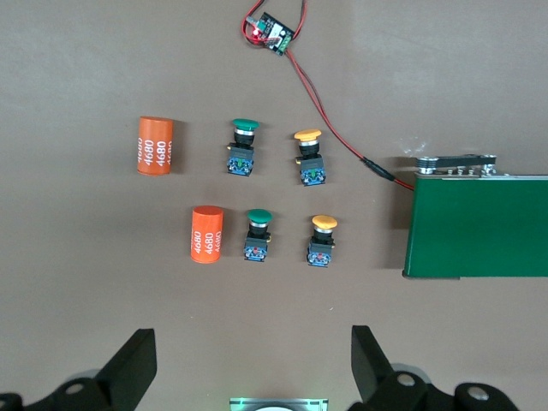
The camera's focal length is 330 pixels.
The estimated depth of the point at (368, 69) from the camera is 46.7 cm.
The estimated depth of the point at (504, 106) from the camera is 47.9 cm.
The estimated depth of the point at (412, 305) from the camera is 58.4 cm.
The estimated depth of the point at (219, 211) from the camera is 51.8 cm.
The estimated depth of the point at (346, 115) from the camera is 48.7 cm.
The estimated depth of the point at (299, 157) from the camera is 50.1 cm.
